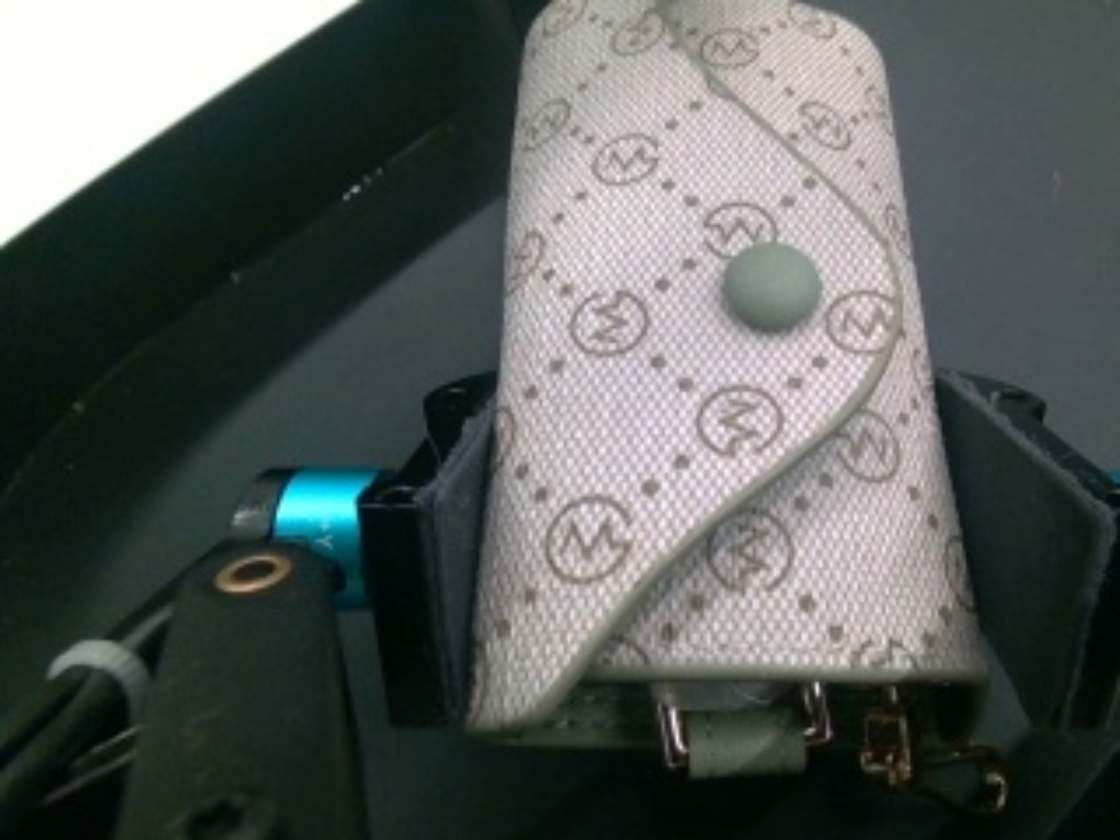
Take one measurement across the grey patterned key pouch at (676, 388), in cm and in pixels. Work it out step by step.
Physical size ≈ 5.0 cm
Edge pixels: (502, 388), (929, 388)
Apparent size = 929 − 502 = 427 px
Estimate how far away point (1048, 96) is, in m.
0.142
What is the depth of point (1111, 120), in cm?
13.9
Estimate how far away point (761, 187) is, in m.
0.091
